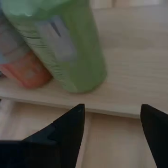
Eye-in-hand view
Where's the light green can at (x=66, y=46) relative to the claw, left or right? left
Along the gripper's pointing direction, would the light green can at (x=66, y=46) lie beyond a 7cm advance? no
